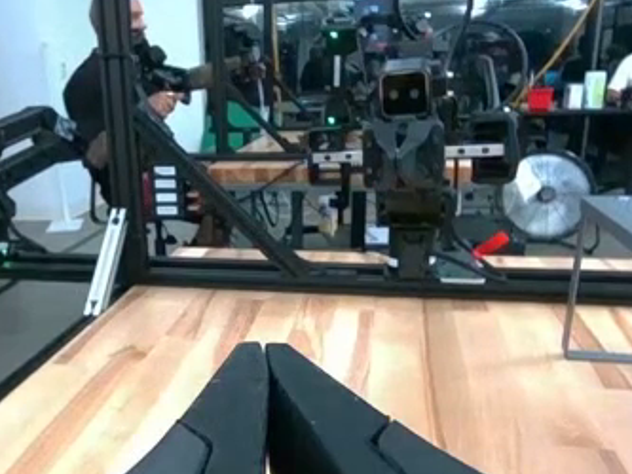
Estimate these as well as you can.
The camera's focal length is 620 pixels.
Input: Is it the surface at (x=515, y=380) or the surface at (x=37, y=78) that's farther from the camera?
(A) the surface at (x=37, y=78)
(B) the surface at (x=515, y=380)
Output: (A) the surface at (x=37, y=78)
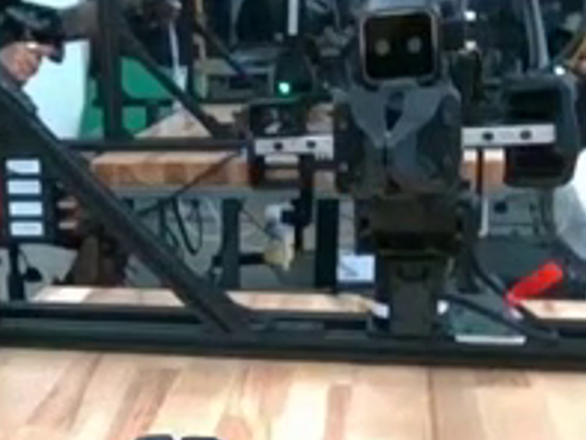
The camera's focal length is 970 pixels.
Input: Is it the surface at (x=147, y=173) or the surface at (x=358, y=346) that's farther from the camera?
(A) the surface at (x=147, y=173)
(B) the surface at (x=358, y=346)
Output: (A) the surface at (x=147, y=173)
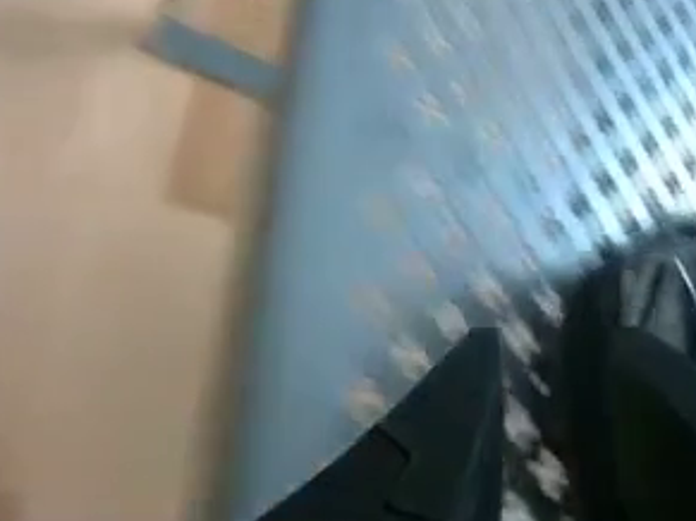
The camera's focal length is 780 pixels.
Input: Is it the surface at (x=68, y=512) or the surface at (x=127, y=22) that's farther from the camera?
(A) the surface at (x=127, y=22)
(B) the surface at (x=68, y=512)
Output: (A) the surface at (x=127, y=22)
